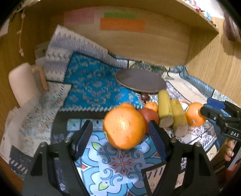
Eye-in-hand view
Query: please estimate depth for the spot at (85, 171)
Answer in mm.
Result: 101 millimetres
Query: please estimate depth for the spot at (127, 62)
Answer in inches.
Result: 16.3 inches
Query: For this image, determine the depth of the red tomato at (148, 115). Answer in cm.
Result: 15.0 centimetres
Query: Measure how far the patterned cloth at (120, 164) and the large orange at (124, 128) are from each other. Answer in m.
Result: 0.065 metres
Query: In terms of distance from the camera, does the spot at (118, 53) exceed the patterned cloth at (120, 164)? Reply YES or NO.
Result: YES
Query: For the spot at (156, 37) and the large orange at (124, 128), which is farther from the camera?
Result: the spot at (156, 37)
